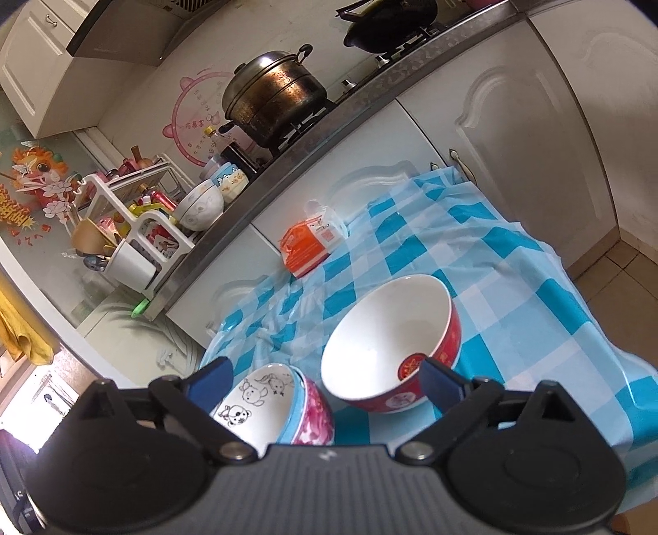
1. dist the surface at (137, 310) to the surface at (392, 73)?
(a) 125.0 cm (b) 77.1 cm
b
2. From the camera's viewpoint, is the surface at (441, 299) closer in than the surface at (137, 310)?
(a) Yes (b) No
a
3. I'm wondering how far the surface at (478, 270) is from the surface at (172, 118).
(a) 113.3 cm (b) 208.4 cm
a
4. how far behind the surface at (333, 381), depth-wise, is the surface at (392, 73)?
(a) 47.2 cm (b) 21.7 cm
b
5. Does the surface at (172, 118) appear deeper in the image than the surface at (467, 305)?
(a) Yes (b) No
a
